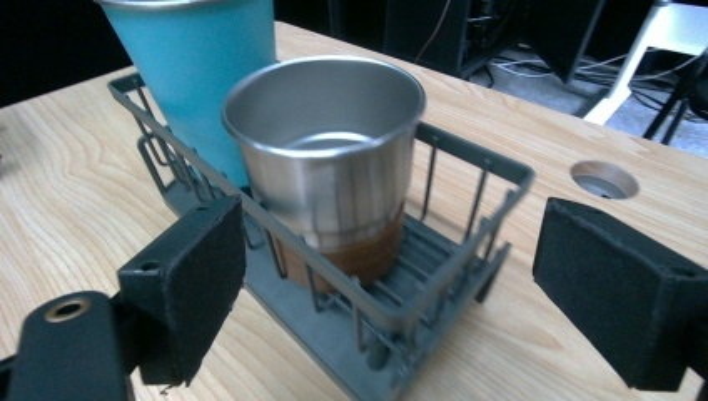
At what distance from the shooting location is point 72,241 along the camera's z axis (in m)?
0.263

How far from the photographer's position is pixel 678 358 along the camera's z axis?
2.50 inches

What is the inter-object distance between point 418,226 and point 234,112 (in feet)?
0.383

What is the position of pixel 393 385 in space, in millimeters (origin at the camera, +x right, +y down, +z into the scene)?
(18, 83, 164)

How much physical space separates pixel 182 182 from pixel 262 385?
0.161 metres

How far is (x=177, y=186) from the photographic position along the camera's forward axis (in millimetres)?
276

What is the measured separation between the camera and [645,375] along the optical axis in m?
0.065

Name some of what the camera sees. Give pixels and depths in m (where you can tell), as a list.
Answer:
- dark wire rack [468,243]
- steel cup [334,159]: 0.114 m
- teal cup [204,62]: 0.164 m

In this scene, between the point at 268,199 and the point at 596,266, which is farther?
the point at 268,199

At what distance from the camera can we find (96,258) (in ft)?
0.825

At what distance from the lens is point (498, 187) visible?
288 mm

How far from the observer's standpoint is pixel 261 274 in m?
0.216

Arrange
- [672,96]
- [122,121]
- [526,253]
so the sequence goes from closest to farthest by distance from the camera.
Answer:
[526,253] < [122,121] < [672,96]

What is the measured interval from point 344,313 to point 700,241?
0.246 m

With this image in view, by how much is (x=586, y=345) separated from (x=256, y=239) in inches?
7.87

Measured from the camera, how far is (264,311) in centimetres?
21.7

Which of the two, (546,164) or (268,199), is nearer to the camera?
(268,199)

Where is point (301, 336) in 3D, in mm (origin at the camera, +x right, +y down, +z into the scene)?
(-27, 71, 191)
